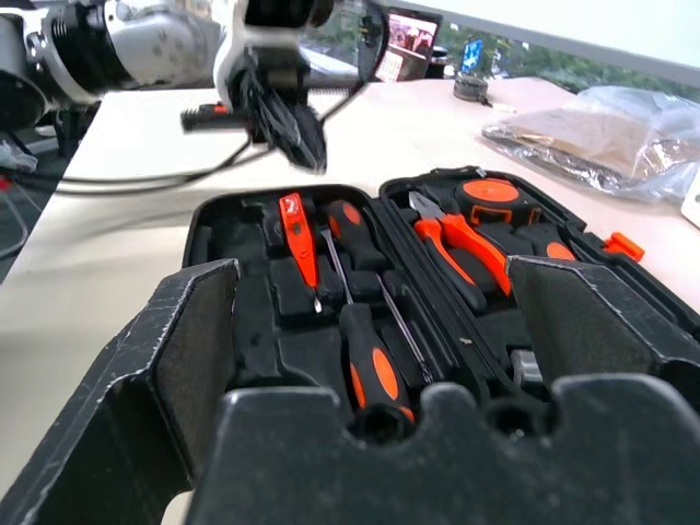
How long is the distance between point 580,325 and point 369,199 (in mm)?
287

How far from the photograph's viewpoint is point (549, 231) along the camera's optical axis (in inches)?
12.76

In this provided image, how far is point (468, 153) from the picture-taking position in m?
0.521

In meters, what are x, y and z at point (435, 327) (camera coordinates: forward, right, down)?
(0.243, 0.051, 0.038)

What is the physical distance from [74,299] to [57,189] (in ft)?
0.541

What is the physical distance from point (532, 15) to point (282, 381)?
3.423 feet

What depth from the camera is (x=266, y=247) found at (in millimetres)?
322

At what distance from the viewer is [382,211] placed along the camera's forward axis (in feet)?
1.122

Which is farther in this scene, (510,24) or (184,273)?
(510,24)

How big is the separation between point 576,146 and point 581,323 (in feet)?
1.530

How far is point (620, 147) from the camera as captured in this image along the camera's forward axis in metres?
0.456

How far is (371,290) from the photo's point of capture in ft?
0.878

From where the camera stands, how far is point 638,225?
1.280 feet

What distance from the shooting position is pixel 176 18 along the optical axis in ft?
0.952

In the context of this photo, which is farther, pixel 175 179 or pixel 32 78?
pixel 175 179

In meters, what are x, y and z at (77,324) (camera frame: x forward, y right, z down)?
(0.263, -0.165, 0.040)

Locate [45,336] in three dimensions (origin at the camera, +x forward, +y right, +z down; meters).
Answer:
(0.254, -0.178, 0.046)

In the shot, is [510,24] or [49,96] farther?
[510,24]

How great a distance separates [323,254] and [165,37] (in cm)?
18.3

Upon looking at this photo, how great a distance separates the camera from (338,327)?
0.245 meters

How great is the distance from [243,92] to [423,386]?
0.207 m

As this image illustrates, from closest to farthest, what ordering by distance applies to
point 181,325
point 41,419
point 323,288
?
point 181,325
point 41,419
point 323,288

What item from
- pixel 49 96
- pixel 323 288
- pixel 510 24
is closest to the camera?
pixel 323 288
